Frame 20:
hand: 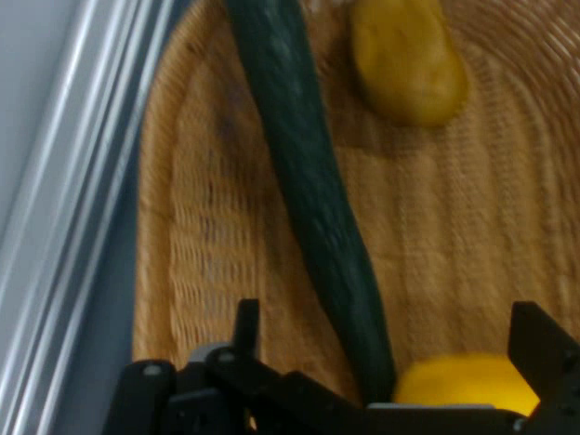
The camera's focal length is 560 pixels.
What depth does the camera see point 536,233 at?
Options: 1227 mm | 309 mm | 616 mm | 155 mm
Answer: 309 mm
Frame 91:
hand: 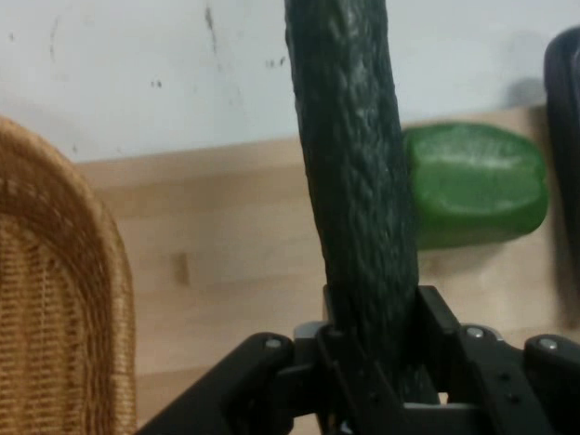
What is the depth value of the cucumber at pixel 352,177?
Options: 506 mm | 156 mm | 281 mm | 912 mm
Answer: 156 mm
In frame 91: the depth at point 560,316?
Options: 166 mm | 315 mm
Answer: 315 mm
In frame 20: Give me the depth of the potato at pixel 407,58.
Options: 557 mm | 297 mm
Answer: 297 mm
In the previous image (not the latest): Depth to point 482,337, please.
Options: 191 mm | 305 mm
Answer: 305 mm
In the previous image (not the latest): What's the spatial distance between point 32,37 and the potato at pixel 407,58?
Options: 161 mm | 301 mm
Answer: 301 mm
